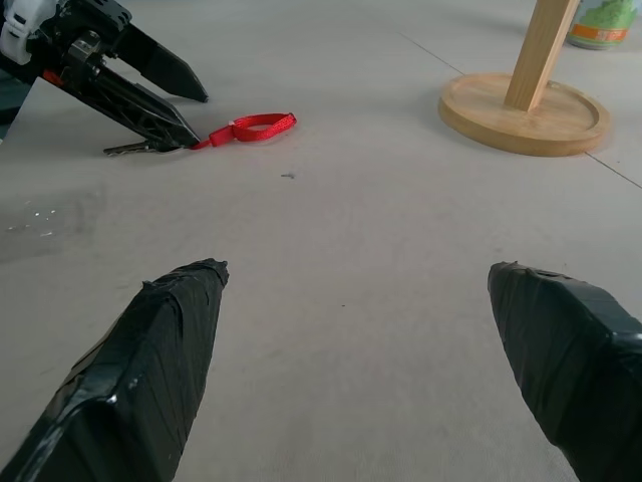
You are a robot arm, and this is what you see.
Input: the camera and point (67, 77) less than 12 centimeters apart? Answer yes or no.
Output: no
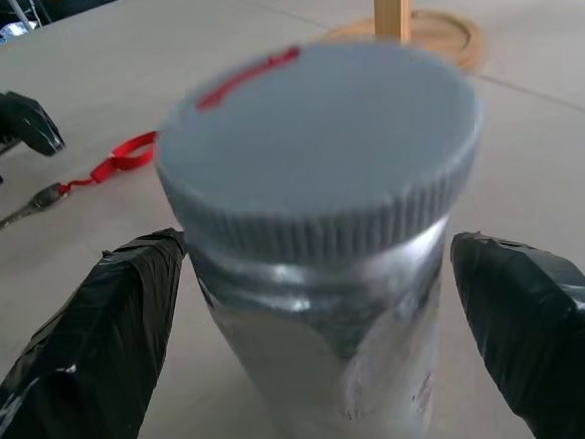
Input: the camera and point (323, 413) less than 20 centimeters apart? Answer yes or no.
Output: yes
